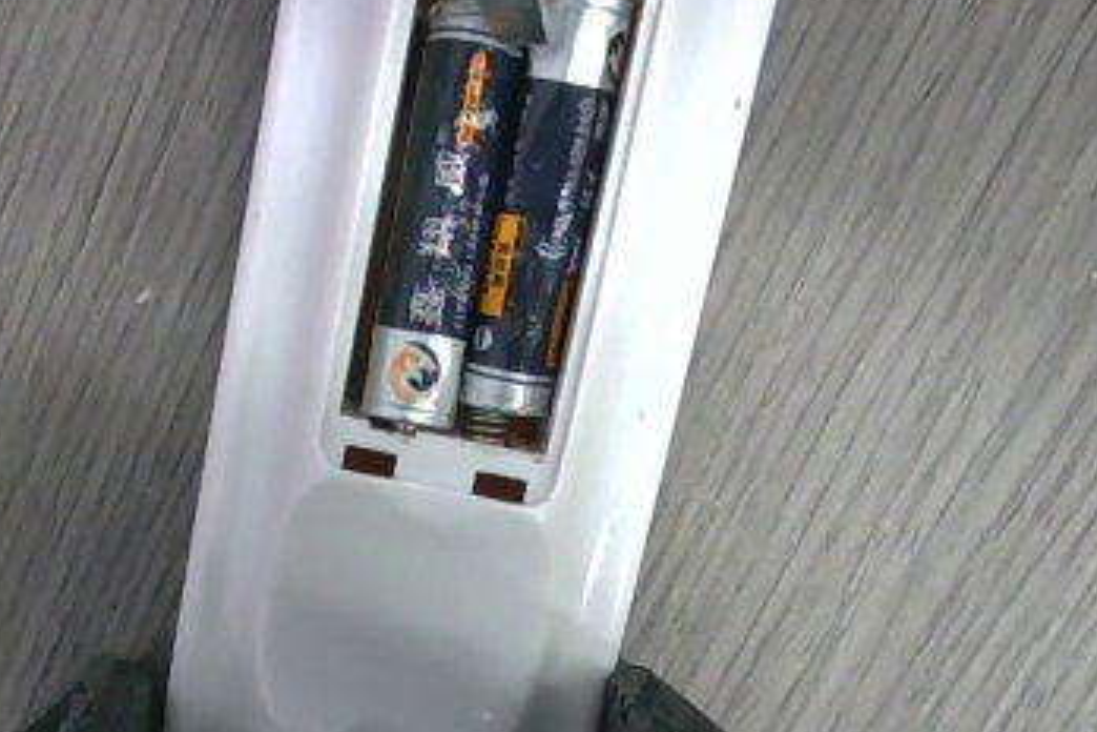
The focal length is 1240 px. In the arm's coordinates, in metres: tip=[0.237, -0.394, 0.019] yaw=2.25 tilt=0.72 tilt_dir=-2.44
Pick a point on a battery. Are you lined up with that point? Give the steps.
Battery: pixel (471, 74)
Where the gripper would land if it went straight down: (378, 688)
Gap right in the picture ≈ 0.009 m
Gap up in the picture ≈ 0.067 m
Picture right, in the arm's axes = (cos(yaw), sin(yaw)) = (cos(2.25), sin(2.25)) = (-0.628, 0.778)
Picture up, in the arm's axes = (-sin(yaw), cos(yaw)) = (-0.778, -0.628)
Move = gap right × picture right + gap up × picture up = 0.009 × (-0.628, 0.778) + 0.067 × (-0.778, -0.628) = (-0.058, -0.035) m
Target = tip + move = (0.237, -0.394) + (-0.058, -0.035) = (0.179, -0.429) m
Length of the move = √((-0.058)² + (-0.035)²) = 0.068 m
Lined up (within 0.02 m)? 0.068 ≥ 0.02, so no
